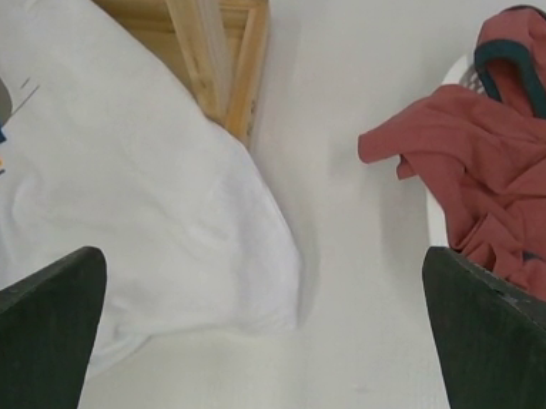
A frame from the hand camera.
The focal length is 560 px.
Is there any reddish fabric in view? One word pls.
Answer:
Yes
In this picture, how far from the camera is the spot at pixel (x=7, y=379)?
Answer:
95 mm
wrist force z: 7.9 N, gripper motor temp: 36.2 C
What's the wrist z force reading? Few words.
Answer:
7.9 N
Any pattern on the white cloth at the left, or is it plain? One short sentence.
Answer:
The white cloth is plain, with just some soft creases.
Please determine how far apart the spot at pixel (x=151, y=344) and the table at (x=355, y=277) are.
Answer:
176 mm
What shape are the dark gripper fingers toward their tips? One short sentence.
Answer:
They taper to rounded tips.
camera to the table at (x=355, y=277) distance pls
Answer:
469 mm
